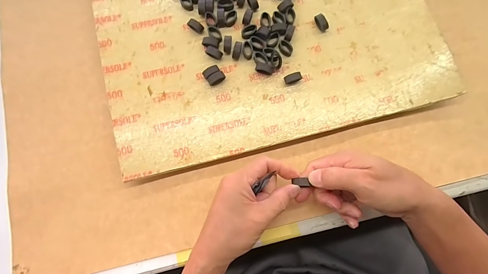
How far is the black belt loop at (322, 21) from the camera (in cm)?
36.1
